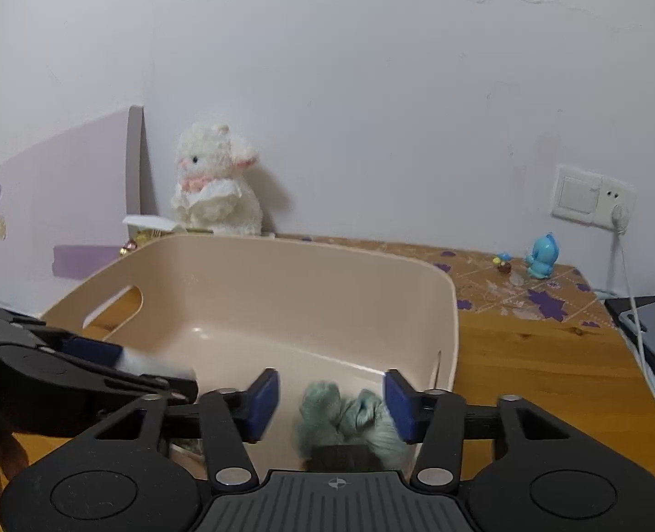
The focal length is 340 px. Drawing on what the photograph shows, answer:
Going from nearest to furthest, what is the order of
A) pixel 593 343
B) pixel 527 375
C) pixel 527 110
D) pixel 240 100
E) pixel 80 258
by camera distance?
pixel 527 375, pixel 593 343, pixel 527 110, pixel 240 100, pixel 80 258

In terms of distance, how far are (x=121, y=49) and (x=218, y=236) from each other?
0.604 metres

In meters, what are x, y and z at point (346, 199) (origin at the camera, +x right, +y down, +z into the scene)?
(0.032, -0.115, 0.584)

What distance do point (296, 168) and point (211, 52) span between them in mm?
281

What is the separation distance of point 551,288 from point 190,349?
506 millimetres

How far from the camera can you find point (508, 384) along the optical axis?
0.286 meters

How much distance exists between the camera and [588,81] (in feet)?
1.224

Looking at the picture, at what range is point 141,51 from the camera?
0.527 metres

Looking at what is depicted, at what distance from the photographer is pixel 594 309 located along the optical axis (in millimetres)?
387

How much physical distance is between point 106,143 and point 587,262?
0.981m

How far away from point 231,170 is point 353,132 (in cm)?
20.4

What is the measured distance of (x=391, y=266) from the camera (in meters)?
0.268

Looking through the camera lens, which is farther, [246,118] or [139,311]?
[246,118]

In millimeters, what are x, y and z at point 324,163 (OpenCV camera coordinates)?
(-6, -176, 565)

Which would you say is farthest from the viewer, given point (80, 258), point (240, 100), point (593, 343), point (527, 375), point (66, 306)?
point (80, 258)

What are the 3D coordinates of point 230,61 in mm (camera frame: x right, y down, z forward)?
(-174, -368, 513)

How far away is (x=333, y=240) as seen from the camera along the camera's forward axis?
60.8 cm

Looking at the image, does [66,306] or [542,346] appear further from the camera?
[542,346]

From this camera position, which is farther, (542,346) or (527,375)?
(542,346)

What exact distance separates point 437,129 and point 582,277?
355 millimetres

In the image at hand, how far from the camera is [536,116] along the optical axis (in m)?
0.434

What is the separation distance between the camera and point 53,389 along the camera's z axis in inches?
3.35

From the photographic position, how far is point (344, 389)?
11.45 inches
